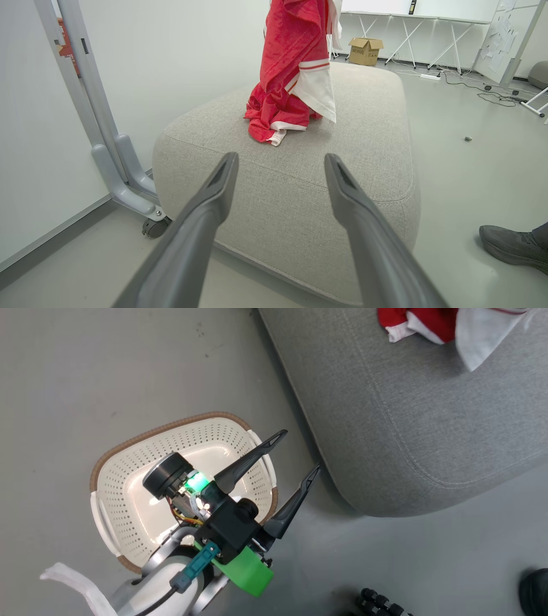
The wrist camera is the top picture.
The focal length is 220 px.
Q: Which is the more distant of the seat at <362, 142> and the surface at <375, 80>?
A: the surface at <375, 80>
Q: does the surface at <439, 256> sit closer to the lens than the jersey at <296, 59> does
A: no
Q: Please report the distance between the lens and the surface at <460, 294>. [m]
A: 0.520 m
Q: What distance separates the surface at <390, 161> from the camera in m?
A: 0.371 m
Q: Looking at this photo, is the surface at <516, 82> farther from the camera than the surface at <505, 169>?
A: yes
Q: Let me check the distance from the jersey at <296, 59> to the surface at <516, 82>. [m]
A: 3.784 m
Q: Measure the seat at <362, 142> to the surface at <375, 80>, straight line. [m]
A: 0.513 m
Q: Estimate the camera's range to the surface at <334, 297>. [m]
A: 0.401 m
